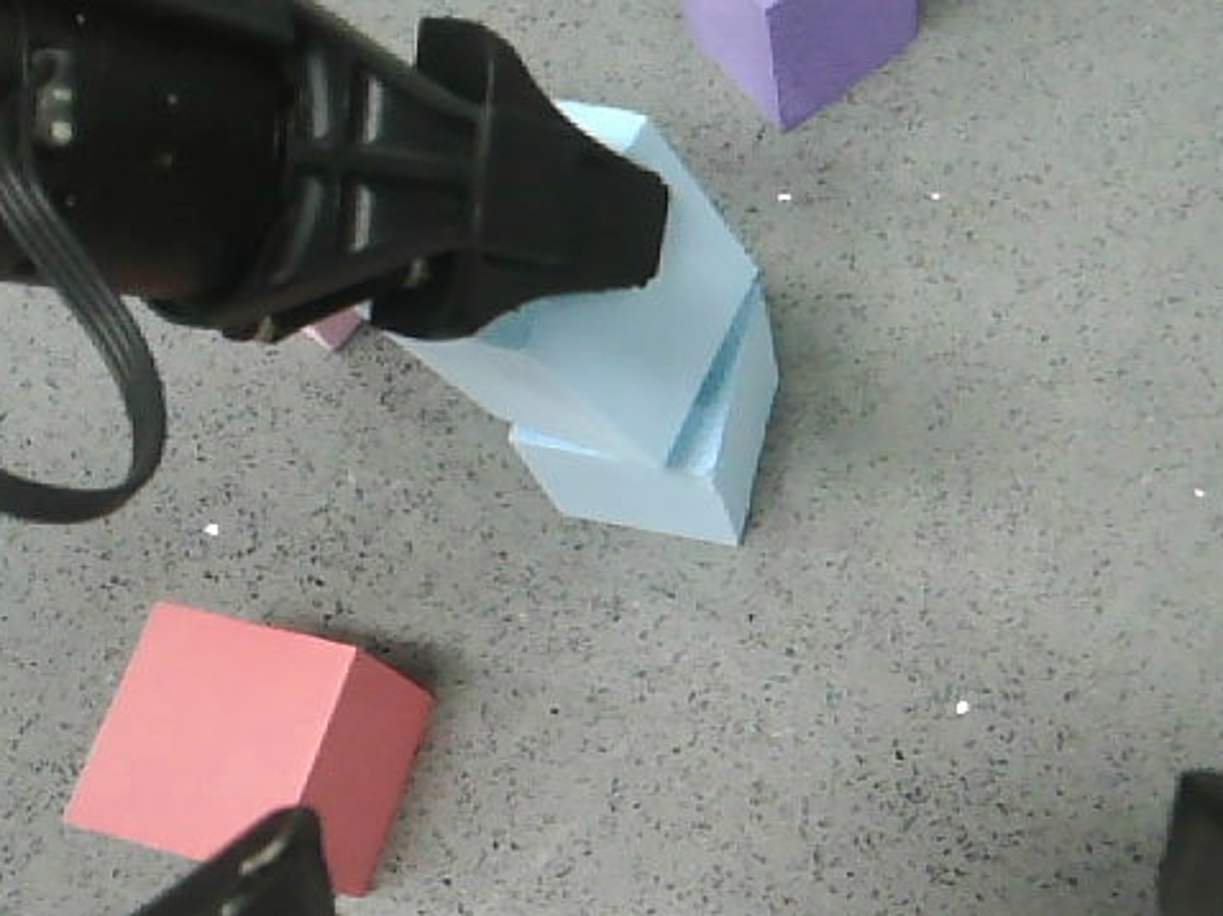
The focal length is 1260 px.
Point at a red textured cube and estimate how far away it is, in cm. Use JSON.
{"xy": [241, 722], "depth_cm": 32.8}
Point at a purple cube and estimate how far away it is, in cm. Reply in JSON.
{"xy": [799, 26], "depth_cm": 40.5}
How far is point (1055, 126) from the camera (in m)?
0.43
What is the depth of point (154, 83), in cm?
18.9
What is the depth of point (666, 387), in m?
0.31
